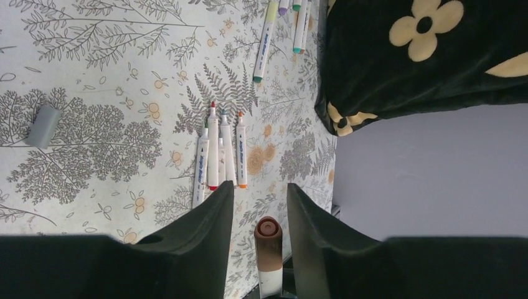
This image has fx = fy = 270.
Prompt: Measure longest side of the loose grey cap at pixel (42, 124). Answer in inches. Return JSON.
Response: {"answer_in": 1.2}

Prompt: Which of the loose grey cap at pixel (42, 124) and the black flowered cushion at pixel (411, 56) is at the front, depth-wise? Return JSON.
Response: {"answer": "loose grey cap"}

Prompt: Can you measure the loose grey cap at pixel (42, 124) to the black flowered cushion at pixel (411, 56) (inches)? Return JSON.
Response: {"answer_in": 20.3}

